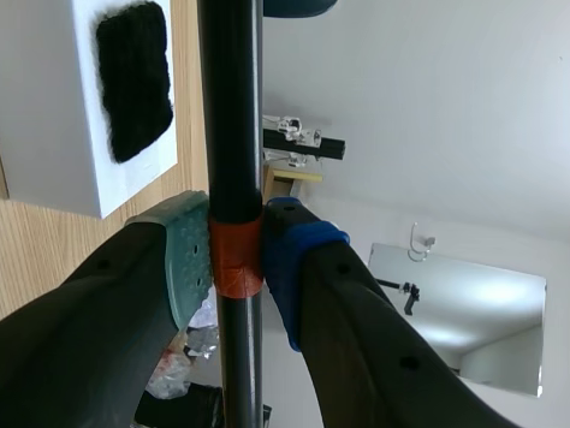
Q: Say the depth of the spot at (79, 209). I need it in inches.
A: 12.2 in.
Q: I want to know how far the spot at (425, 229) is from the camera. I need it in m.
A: 2.716 m.
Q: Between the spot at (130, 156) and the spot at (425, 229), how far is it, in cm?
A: 256.7 cm.
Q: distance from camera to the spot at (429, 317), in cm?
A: 259.5 cm.
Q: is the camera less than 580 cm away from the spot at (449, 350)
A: Yes.
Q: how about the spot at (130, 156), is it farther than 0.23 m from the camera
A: Yes.
